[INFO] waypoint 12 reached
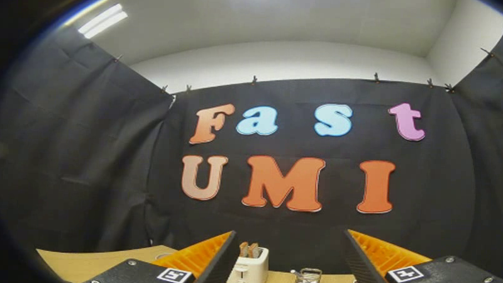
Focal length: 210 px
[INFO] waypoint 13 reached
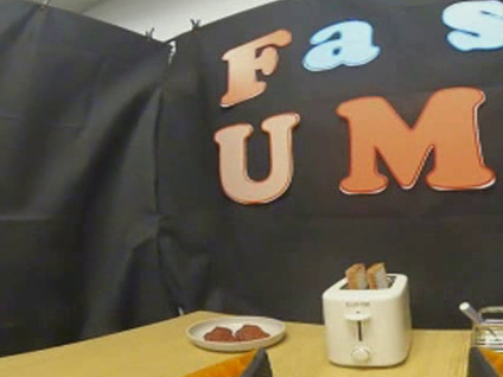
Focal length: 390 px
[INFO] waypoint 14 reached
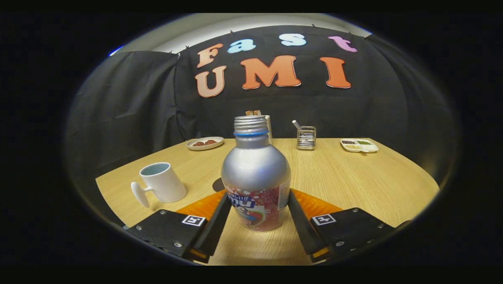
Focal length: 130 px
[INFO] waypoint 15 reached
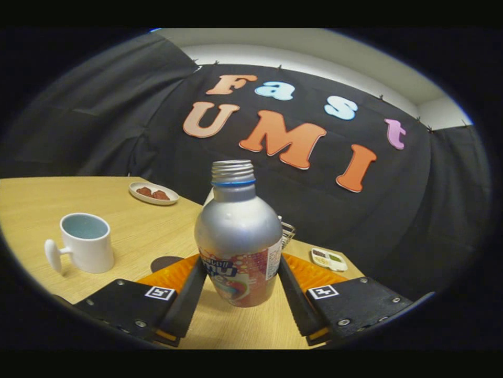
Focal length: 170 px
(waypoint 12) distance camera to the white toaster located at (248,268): 571 mm
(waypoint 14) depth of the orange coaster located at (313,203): 104 mm
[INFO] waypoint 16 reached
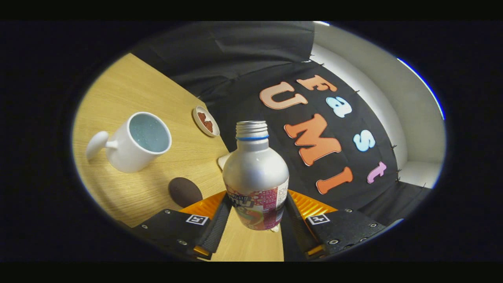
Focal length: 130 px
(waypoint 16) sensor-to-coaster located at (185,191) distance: 248 mm
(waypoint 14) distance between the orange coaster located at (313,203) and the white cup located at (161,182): 267 mm
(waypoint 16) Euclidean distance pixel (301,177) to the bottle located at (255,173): 726 mm
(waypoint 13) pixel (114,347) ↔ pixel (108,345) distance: 24 mm
